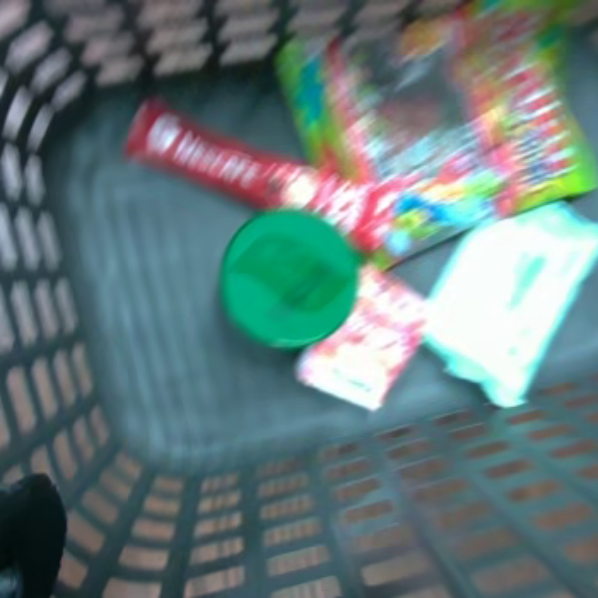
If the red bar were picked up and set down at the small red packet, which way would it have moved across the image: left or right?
Right.

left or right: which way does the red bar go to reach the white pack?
Right.

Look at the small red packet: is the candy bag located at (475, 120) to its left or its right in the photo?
Right.

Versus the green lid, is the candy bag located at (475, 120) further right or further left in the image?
Right.

